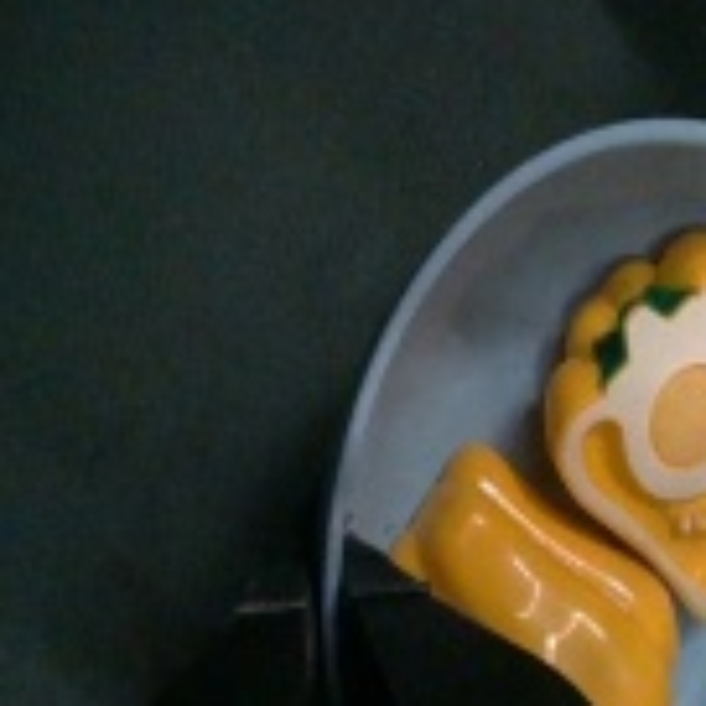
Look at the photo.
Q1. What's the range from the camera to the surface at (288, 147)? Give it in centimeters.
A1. The camera is 20.5 centimeters from the surface at (288, 147).

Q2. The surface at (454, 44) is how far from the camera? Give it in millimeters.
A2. The camera is 213 millimeters from the surface at (454, 44).

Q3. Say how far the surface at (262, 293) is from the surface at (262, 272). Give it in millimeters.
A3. They're about 4 millimeters apart.

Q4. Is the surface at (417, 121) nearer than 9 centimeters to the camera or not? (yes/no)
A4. No.

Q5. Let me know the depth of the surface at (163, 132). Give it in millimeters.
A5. It's roughly 203 millimeters from the lens.

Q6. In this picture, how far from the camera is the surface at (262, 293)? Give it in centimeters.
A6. The surface at (262, 293) sits about 20.1 centimeters away.

